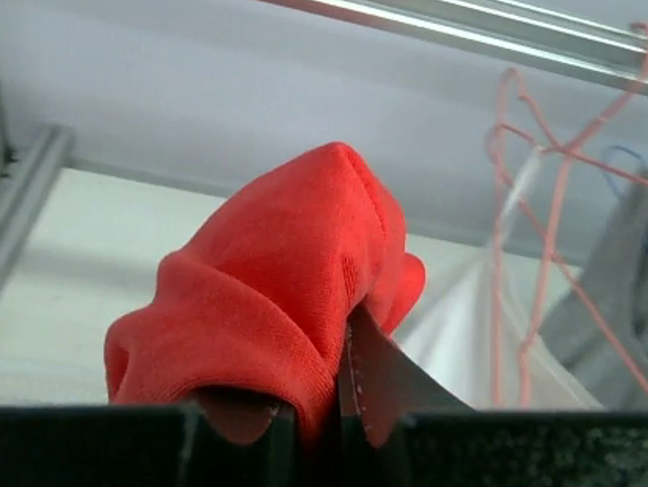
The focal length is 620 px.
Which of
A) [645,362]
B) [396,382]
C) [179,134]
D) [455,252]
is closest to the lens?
[396,382]

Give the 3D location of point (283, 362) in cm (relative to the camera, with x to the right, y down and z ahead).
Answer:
(-0.5, 1.6, 8.3)

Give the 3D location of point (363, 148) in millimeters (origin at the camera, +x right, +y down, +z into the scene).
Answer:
(55, -133, 859)

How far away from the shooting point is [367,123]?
82.4 centimetres

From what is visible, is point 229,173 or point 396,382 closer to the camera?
point 396,382

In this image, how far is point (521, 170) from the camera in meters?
0.847

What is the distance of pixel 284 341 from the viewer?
0.279 ft

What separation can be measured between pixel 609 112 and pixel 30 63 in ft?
2.455

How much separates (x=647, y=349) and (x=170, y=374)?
23.48 inches

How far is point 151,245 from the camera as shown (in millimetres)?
809

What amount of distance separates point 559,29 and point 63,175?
27.38 inches

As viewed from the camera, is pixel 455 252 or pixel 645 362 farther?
pixel 455 252

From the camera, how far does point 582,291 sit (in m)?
0.637

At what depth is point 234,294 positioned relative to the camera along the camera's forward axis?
91mm

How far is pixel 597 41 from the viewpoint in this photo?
1.244 ft

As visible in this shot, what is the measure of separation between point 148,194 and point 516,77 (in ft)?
1.694

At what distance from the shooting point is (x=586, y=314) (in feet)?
2.054

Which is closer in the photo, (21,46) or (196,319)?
(196,319)

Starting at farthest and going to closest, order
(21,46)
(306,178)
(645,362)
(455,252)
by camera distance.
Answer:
1. (455,252)
2. (21,46)
3. (645,362)
4. (306,178)

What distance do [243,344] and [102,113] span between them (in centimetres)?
82.0

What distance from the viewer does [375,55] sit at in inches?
29.25

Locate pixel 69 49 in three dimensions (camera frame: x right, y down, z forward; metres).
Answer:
(-0.313, -0.238, 0.751)

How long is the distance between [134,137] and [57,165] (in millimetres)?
108
